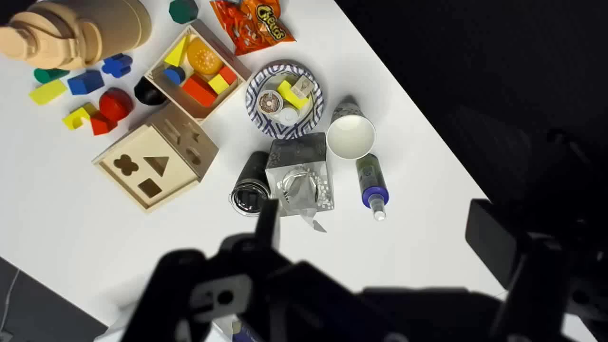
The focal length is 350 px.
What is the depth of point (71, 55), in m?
0.463
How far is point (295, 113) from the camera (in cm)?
67.9
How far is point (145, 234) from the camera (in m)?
0.889
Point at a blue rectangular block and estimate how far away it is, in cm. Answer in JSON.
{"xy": [85, 83], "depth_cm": 65.8}
